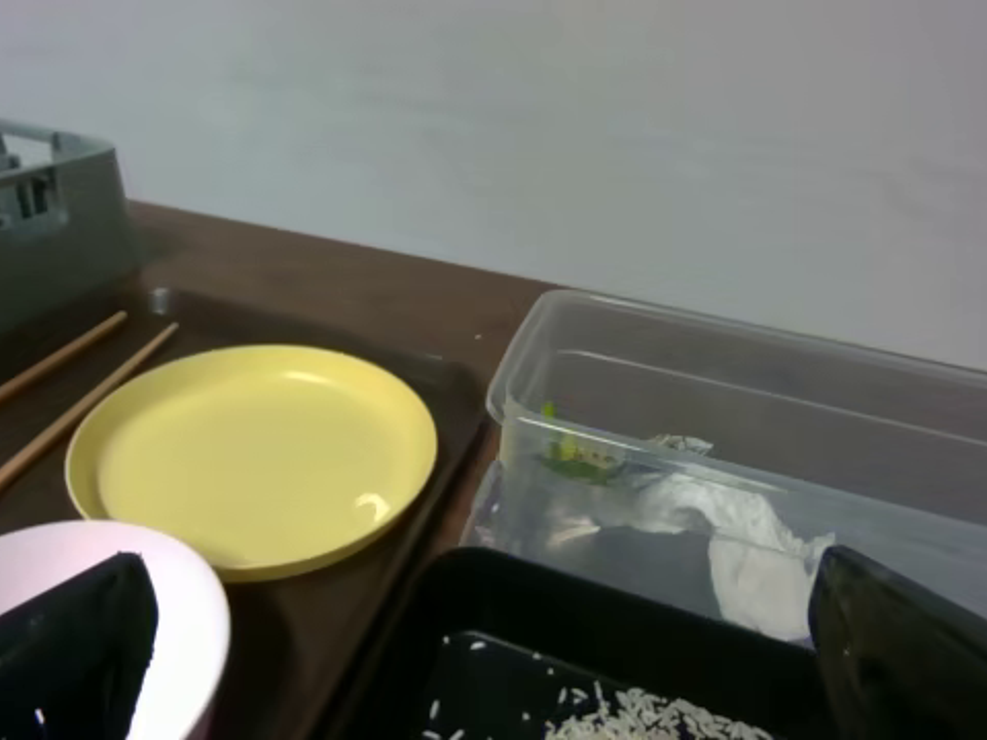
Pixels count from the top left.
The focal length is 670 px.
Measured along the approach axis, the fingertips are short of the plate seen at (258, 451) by 24 centimetres.
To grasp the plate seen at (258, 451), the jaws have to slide left.
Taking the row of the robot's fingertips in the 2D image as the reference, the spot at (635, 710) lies below it.
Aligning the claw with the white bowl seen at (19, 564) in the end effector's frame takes 16 centimetres left and 9 centimetres down.
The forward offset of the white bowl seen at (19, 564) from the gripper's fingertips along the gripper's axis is 12 centimetres.
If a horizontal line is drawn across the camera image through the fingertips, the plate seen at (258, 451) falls above it.
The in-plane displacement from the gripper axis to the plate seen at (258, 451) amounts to 12 centimetres left and 12 centimetres down.
